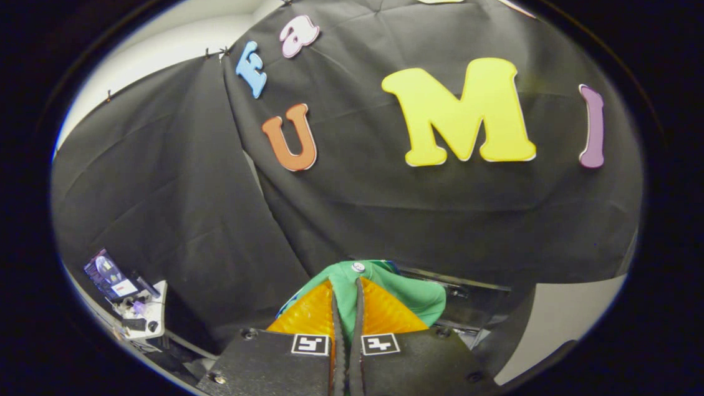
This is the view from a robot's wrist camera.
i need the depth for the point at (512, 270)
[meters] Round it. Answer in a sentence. Measured from the camera, the point at (512, 270) is 0.52 meters away.
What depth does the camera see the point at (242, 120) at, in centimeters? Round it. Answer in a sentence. In this image, the depth of the point at (242, 120) is roughly 86 centimeters.
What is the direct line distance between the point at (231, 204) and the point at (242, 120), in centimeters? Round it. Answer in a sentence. The estimated distance from the point at (242, 120) to the point at (231, 204) is 52 centimeters.
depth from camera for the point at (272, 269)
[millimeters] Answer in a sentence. The z-distance from the camera to the point at (272, 269) is 1080 millimeters.
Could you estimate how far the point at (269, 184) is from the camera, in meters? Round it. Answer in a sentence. Relative to the camera, the point at (269, 184) sits at a depth of 1.01 meters.
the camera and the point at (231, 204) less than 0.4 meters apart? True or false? False.
